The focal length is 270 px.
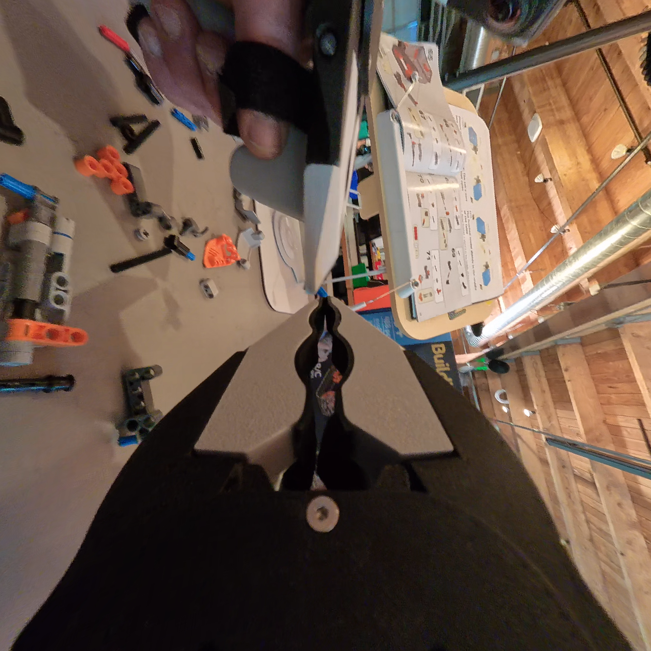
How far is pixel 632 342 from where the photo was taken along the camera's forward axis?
2.732 meters

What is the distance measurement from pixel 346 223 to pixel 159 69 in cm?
215.1

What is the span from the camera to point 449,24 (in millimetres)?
4573

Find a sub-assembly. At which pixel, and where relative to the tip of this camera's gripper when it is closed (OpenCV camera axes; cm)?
(32, 264), offset (-11.4, -0.9, -4.7)

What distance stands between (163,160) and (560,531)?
7004mm

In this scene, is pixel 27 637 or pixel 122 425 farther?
pixel 122 425

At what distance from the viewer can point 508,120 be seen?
16.042 ft

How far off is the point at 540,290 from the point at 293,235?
386.8cm

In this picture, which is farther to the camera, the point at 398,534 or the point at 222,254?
the point at 222,254

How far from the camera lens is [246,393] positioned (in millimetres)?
78

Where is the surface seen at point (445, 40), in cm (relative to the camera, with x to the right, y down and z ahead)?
(209.1, -497.8, 476.6)

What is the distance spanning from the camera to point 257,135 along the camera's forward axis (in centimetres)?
11.8

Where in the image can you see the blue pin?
(321, 291)

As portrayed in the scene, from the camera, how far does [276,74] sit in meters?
0.106

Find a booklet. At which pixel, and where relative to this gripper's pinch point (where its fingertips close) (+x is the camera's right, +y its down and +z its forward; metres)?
(440,211), offset (0.154, -0.138, 0.214)

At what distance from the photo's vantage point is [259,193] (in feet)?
0.449

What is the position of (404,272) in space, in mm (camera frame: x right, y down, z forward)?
(96, -65, 332)

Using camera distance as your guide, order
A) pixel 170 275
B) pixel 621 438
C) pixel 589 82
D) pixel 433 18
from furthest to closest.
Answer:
pixel 433 18 > pixel 621 438 > pixel 589 82 > pixel 170 275

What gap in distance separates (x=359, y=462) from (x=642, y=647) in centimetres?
625.6

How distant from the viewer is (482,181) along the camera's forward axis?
0.435 meters
